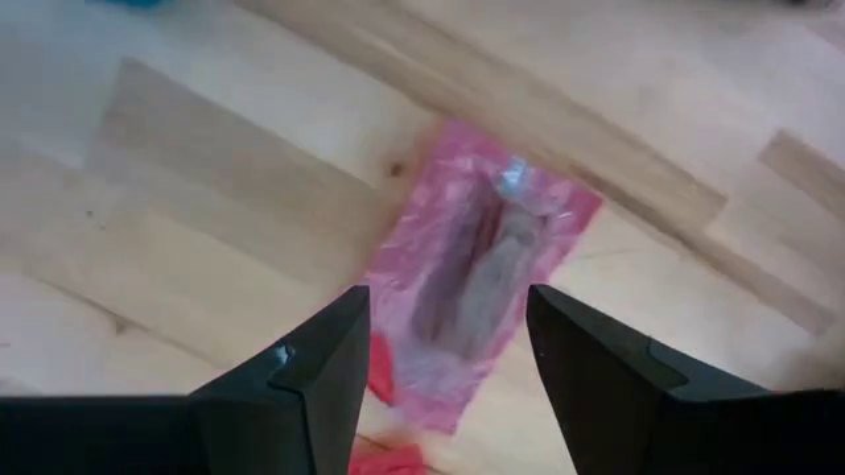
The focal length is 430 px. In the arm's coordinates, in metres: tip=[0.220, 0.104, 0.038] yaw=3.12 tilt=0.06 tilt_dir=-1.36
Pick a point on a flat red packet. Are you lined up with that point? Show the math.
Flat red packet: at (478, 283)
Going straight down, the gripper lands at: (451, 241)
Offset right in the image ≈ 0.011 m
Offset up in the image ≈ -0.017 m
Image right, in the arm's axes = (cos(yaw), sin(yaw)) = (cos(3.12), sin(3.12)) = (-1.000, 0.022)
Image up, in the arm's axes = (-sin(yaw), cos(yaw)) = (-0.022, -1.000)
Move = offset right × image right + offset up × image up = 0.011 × (-1.000, 0.022) + (-0.017) × (-0.022, -1.000) = (-0.011, 0.017) m
New position = tip + move = (0.220, 0.104) + (-0.011, 0.017) = (0.209, 0.121) m
Distance to move = √((-0.011)² + 0.017²) = 0.02025 m
Lined up (within 0.02 m)? 0.02025 ≥ 0.02, so no
